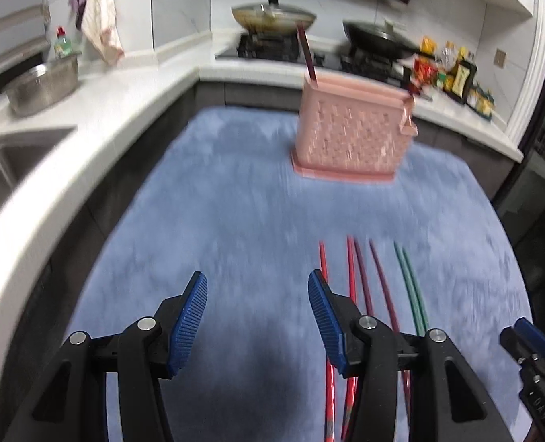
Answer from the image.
Which has the larger distance to the camera, the spot at (386, 23) or the spot at (357, 259)? Answer in JSON.
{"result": "spot at (386, 23)"}

The spot at (357, 259) and the spot at (183, 47): distance? I need it in mm. Answer in JSON.
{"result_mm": 890}

Say which is more distant from the camera: the spot at (233, 146) or the spot at (167, 265). Answer in JSON.
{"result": "spot at (233, 146)"}

Depth comparison between the spot at (183, 47) and the spot at (93, 87): which is farther? Answer in JSON.
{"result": "spot at (183, 47)"}

